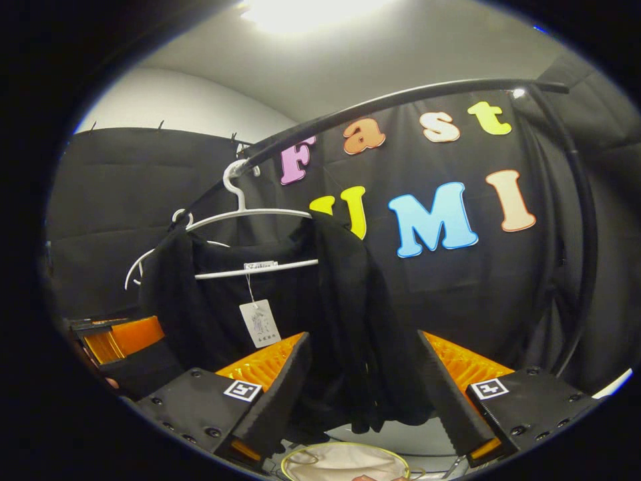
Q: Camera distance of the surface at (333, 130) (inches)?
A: About 42.3in.
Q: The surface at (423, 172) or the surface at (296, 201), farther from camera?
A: The surface at (296, 201).
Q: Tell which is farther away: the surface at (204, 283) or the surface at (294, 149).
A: The surface at (294, 149).
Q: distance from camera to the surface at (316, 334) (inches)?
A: About 13.1in.
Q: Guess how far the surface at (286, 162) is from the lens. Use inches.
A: About 46.9in.
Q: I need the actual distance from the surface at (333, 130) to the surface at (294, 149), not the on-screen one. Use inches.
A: About 10.5in.
